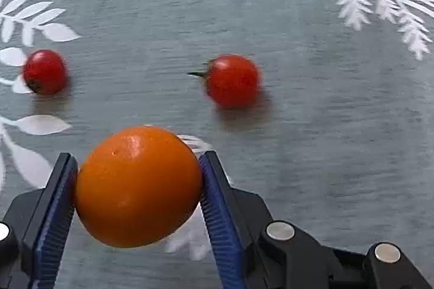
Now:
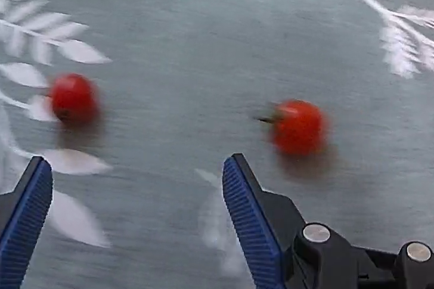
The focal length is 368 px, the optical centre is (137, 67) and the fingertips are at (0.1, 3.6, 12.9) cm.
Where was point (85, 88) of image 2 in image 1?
[55, 61]
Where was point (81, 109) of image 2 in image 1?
[52, 79]
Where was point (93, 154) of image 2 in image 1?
[61, 117]
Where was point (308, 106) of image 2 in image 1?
[240, 59]
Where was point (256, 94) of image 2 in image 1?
[204, 55]
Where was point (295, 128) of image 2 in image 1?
[226, 80]
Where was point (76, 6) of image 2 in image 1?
out of view
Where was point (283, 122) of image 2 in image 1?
[213, 75]
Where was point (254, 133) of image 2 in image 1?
[198, 90]
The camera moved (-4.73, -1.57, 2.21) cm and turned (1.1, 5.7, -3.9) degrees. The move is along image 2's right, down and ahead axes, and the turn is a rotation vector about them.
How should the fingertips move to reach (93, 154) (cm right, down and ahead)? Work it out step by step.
Same point in image 1: (61, 117)
Lens distortion: small
Without the rotation = (61, 117) rotated by (-1.1, -5.7, 3.9) degrees = (18, 119)
Shift in x = 18 - 93 = -75 px
Pixels from centre = 18 - 137 = -119 px
Depth = (focal length * move right - pixels from centre * move ahead) / shift = (368 * (-4.73) - (-119) * 2.21) / (-75) = (-1740.64 - (-262.99)) / (-75) = -1477.65 / (-75) = 19.7 cm
Right of the camera = (x - centre x) * depth / focal length = (93 - 137) * 19.7 / 368 = -2.4 cm
Down from the camera = (y - centre y) * depth / focal length = (154 - 67) * 19.7 / 368 = 4.7 cm
Offset = (right, down, depth) - fingertips = (-2.4, 4.7, 19.7) - (0.1, 3.6, 12.9) = (-2.5, 1.1, 6.8) cm
Would closing now pinch that exact spot? no
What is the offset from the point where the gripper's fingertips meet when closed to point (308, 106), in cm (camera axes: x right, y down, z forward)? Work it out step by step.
Same point in image 1: (240, 59)
Lens distortion: too large to triangulate
Depth ~ 15.4 cm
Right of the camera ~ 7.8 cm
Down from the camera ~ 1.8 cm
Offset = (right, down, depth) - fingertips = (7.8, 1.8, 15.4) - (0.1, 3.6, 12.9) = (7.7, -1.8, 2.5) cm
Would closing now pinch that exact spot? no
